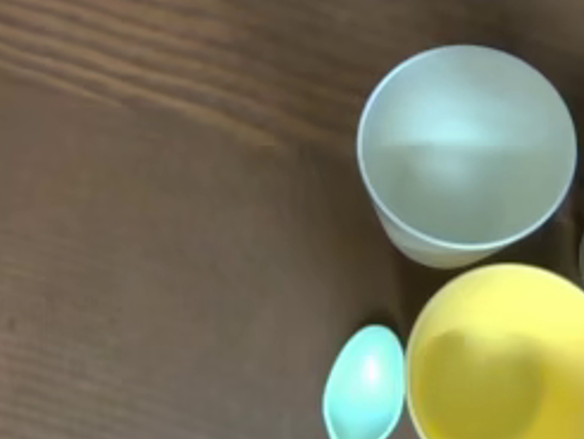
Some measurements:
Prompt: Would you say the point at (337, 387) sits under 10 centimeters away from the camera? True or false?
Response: false

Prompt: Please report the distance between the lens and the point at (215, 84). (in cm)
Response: 37.4 centimeters or so.

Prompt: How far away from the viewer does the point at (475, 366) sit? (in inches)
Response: It's roughly 12.8 inches from the lens.

